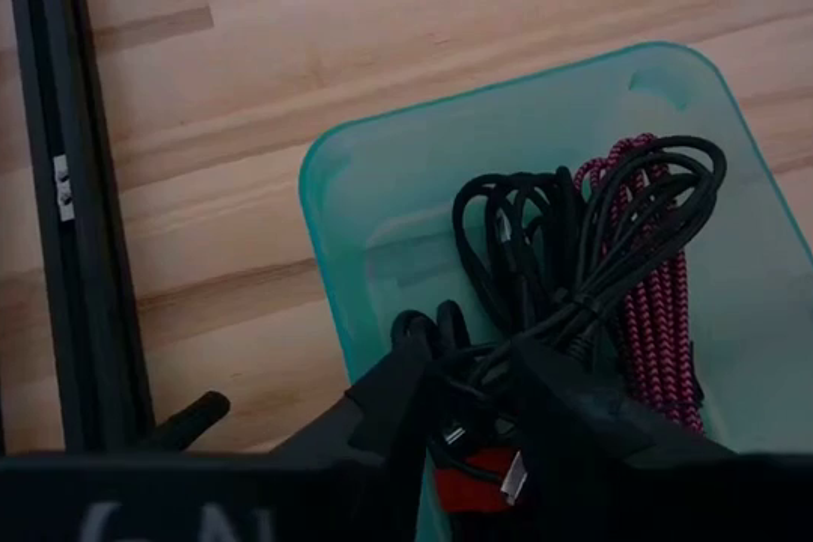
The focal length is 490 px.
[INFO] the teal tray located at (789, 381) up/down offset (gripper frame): 4.7 centimetres down
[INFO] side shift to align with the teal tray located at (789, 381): 12.9 centimetres right
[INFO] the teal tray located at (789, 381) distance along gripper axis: 6.6 centimetres
